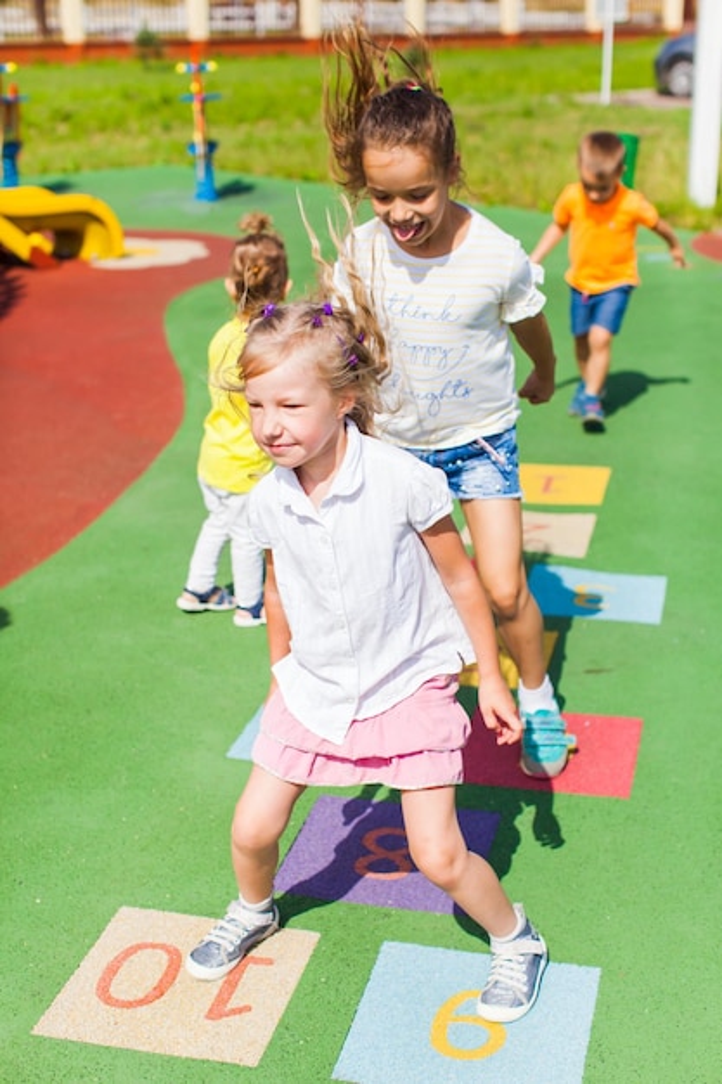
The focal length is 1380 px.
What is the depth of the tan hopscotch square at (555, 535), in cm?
630.5
